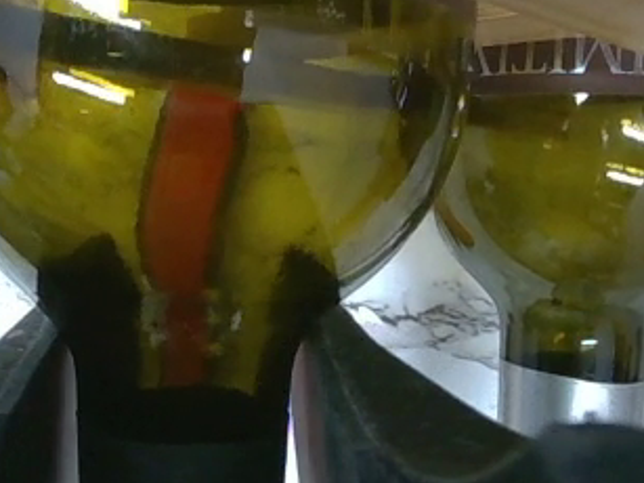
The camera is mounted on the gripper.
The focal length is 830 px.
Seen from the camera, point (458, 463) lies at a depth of 7.0 centimeters.
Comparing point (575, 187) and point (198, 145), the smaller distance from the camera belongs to point (198, 145).
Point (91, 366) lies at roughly 10.5 centimeters from the camera.
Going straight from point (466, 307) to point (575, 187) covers 11.0 centimeters.
